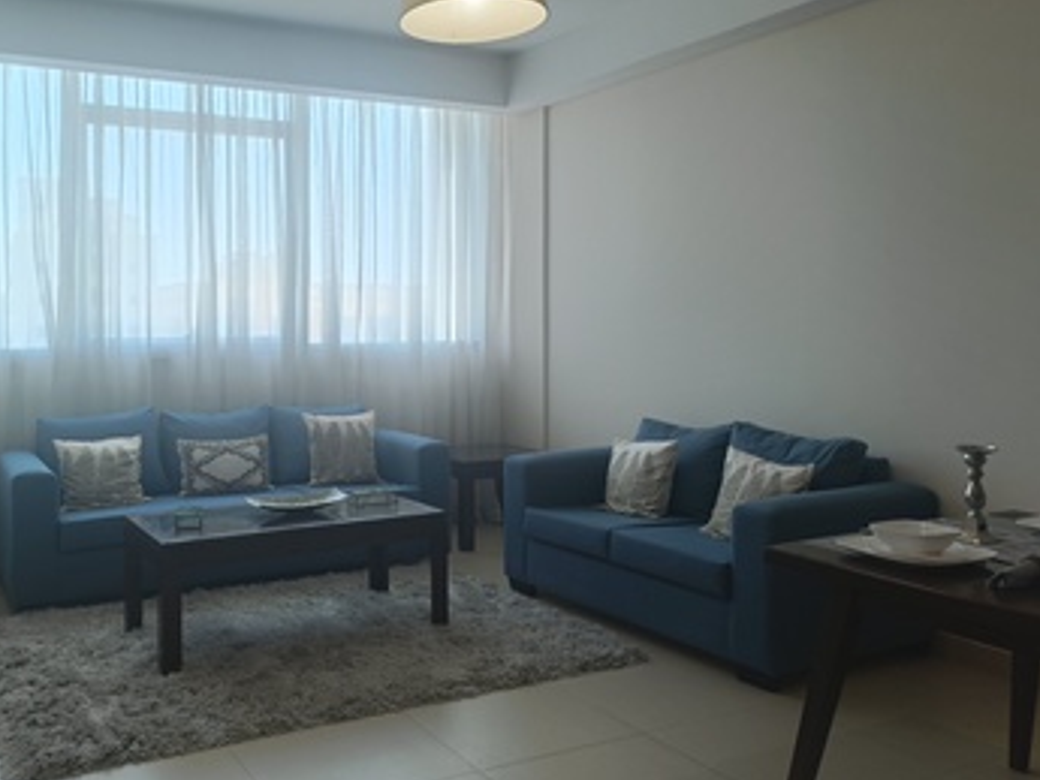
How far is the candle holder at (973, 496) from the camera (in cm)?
257.9
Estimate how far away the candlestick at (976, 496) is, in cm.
257.9
